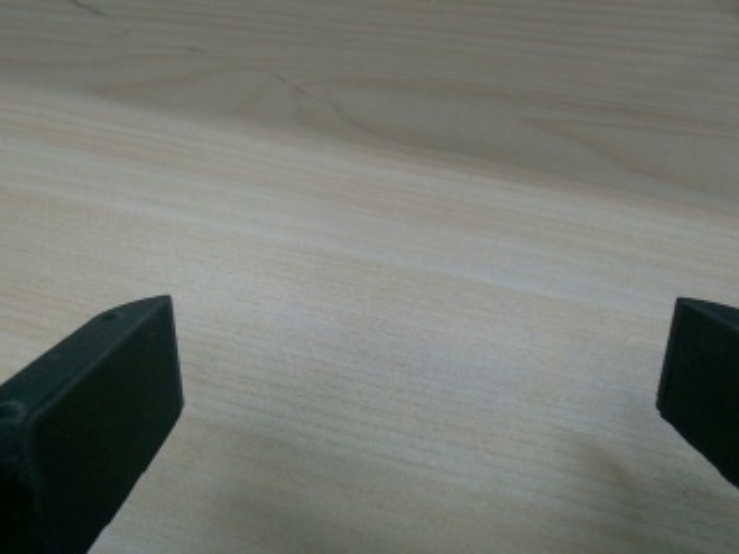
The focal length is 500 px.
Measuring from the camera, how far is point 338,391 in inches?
6.04

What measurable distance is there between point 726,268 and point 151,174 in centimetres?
22.2

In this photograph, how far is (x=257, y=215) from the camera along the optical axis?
19.5cm

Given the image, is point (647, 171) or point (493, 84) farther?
point (493, 84)

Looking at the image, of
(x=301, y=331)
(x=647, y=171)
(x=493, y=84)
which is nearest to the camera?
(x=301, y=331)

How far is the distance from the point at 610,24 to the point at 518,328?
194 mm

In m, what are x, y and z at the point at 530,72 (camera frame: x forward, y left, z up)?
(0.240, -0.077, 0.099)

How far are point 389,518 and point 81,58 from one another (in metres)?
0.265

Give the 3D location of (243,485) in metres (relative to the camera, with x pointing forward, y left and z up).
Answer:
(0.139, 0.035, -0.058)

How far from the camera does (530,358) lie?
0.517 feet

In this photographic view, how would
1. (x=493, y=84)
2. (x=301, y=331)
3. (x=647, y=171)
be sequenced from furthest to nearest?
(x=493, y=84), (x=647, y=171), (x=301, y=331)

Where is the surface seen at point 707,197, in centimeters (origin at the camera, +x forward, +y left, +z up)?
(19.2, -13.1, 3.1)

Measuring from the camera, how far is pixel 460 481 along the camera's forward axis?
0.451ft

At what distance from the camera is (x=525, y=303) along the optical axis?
0.553 feet

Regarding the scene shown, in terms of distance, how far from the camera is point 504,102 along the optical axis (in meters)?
0.229

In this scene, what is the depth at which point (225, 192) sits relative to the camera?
7.95 inches

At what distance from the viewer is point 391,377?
156 mm

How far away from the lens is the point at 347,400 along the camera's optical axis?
152 mm

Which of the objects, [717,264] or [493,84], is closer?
[717,264]

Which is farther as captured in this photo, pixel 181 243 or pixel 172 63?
pixel 172 63

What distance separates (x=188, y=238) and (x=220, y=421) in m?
0.074

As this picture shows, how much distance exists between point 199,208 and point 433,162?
96 millimetres

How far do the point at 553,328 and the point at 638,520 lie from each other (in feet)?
0.192
